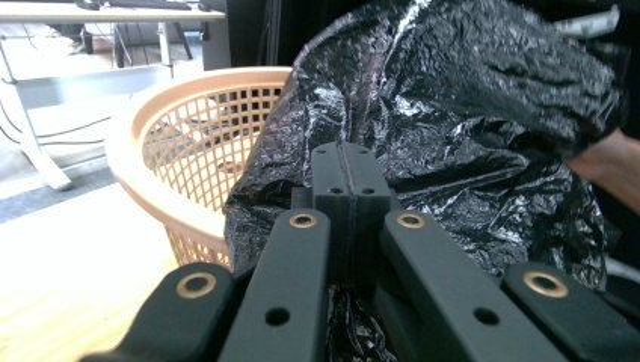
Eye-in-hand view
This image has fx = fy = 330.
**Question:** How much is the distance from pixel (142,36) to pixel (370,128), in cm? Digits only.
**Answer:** 285.5

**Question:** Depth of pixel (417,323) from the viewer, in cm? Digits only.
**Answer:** 7.2

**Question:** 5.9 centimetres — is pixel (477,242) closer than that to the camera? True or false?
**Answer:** false

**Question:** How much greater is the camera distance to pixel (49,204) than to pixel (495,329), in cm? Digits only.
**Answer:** 130.2

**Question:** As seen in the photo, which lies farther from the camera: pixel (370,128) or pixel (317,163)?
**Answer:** pixel (370,128)

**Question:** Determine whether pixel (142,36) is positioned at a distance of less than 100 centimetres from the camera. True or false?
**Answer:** false

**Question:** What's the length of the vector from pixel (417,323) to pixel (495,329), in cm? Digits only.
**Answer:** 2.5

